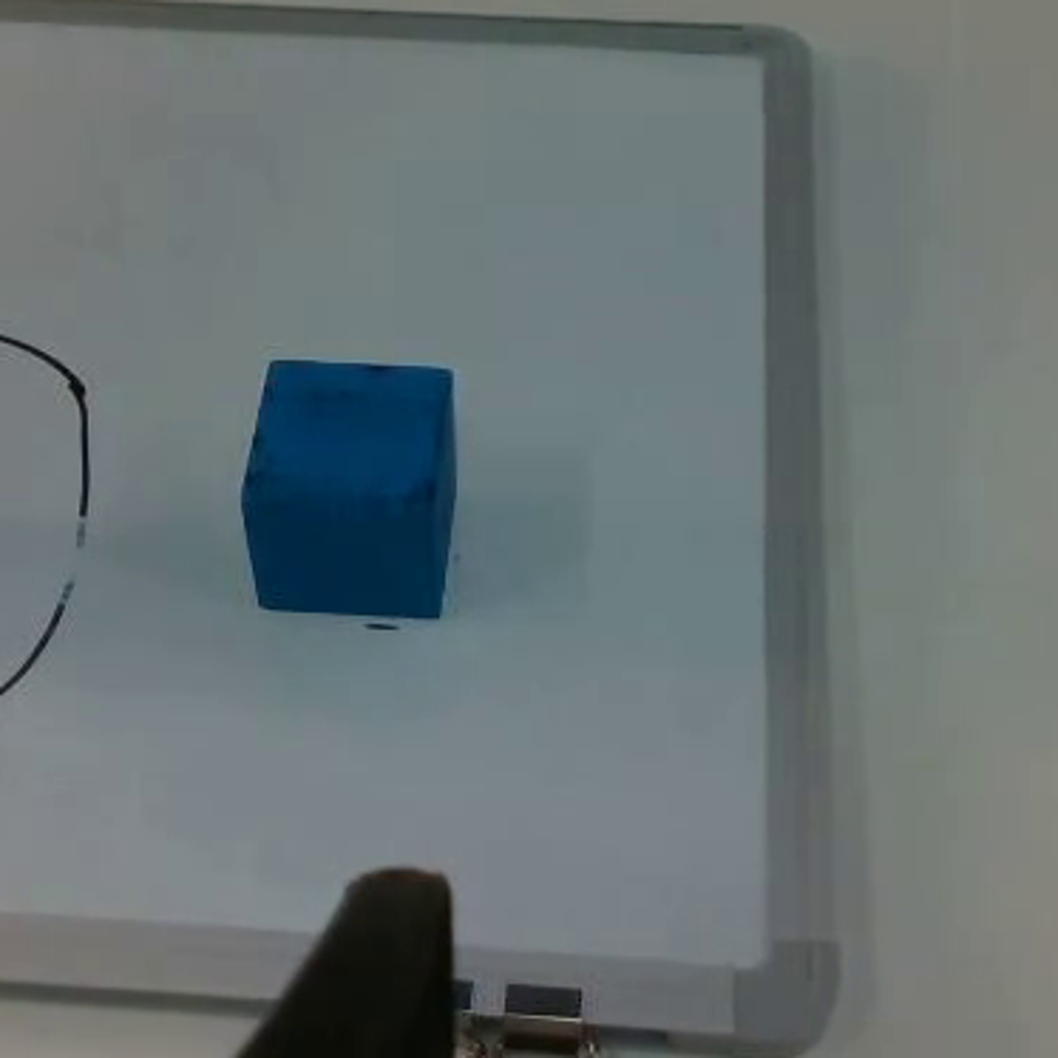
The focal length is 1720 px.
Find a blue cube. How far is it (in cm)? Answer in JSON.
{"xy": [350, 489], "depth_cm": 43.1}
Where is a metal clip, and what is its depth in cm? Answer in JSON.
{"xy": [540, 1042], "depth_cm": 39.4}
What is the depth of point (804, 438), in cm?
50.7
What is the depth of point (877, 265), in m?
0.559
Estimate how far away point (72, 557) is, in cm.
48.3
